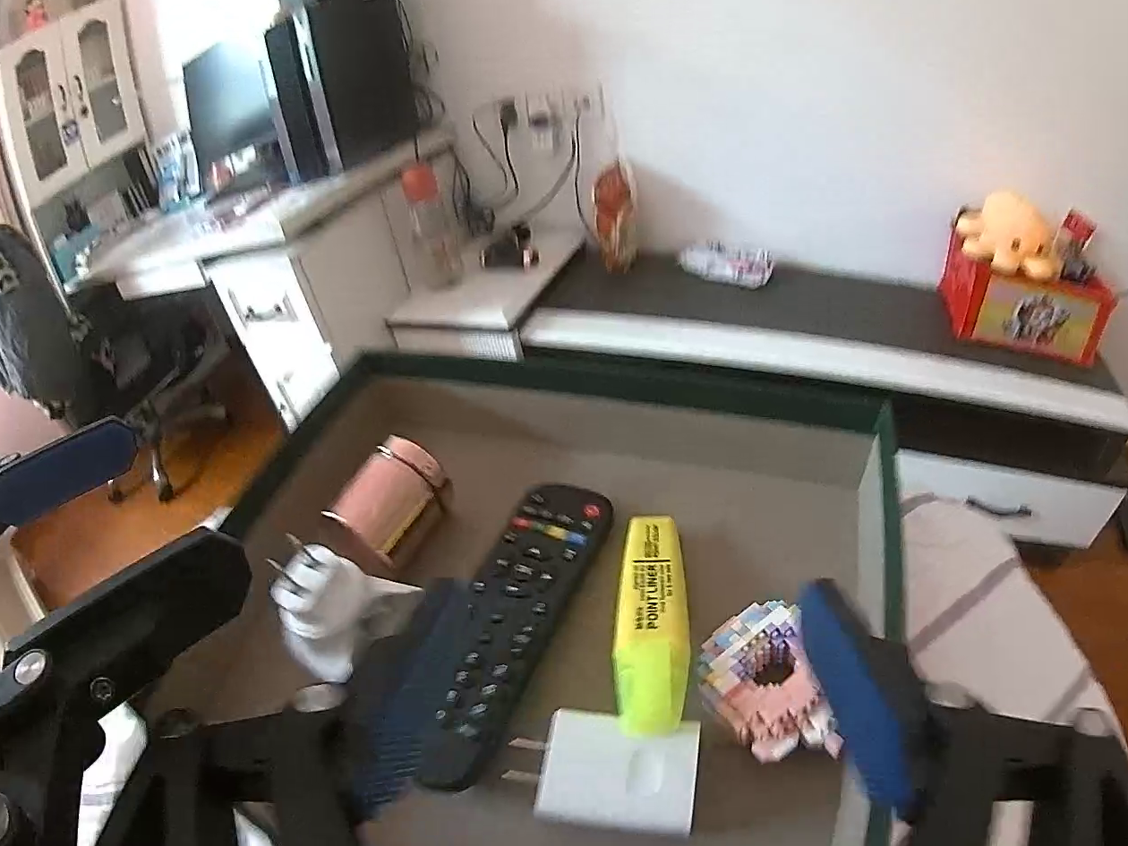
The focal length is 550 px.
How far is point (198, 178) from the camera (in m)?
1.26
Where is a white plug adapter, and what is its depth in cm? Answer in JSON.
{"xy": [323, 607], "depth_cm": 16.9}
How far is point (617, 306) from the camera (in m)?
1.01
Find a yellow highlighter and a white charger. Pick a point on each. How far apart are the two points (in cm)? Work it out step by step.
Yellow highlighter: pixel (649, 620), depth ~ 18.7 cm
White charger: pixel (617, 773), depth ~ 15.3 cm
Gap across the image ~ 4.4 cm
Depth gap = 18.7 - 15.3 = 3.4 cm
Straight-line distance = sqrt(gap across the image**2 + depth gap**2) = sqrt(4.4**2 + 3.4**2) = 5.6 cm
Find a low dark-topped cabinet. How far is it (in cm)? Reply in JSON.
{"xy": [819, 321], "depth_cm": 92.9}
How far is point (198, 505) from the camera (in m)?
1.29
